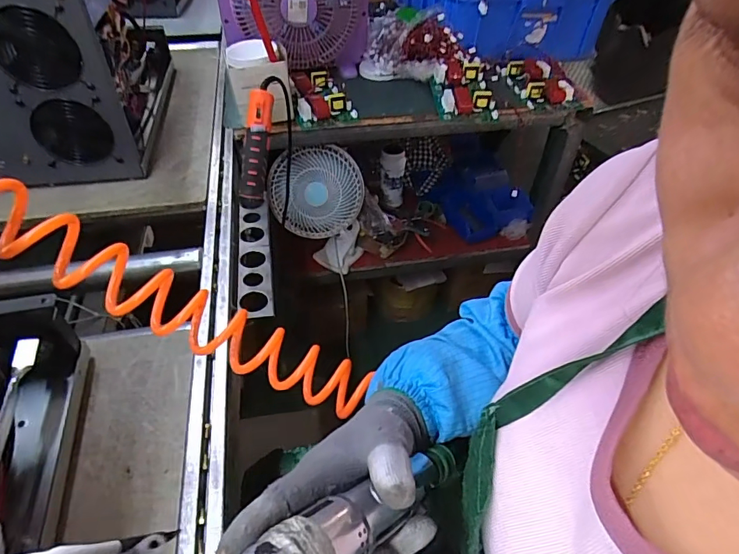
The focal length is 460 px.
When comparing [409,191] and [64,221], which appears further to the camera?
[409,191]

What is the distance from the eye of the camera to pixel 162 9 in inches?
48.51

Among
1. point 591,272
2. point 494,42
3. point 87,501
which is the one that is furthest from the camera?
point 494,42

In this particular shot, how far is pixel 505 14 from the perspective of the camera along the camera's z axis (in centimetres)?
97.4

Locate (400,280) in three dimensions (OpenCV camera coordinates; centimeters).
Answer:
(9.2, 0.9, 134.5)

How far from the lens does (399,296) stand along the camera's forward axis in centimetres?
142.8

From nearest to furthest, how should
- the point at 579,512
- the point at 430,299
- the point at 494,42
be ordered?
the point at 579,512, the point at 494,42, the point at 430,299

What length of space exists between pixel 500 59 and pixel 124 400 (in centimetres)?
98.1

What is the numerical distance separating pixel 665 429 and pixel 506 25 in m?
1.02

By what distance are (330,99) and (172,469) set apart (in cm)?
69.2

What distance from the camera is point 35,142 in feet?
2.33

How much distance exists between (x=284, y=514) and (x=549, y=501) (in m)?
0.14

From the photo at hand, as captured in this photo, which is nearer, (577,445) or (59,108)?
(577,445)

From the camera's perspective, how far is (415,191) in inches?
51.55

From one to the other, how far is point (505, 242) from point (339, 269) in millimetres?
463

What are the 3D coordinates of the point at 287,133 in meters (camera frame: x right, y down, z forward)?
(-0.160, -0.281, 0.902)

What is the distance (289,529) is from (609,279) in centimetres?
21.1

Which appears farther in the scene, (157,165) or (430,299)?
(430,299)

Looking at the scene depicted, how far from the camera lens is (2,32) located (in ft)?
1.98

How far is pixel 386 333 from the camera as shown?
4.951ft

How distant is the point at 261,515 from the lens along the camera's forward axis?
0.794 ft

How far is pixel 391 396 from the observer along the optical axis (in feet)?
1.16

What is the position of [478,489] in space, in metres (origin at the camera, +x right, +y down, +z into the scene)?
(0.067, 0.130, 0.282)
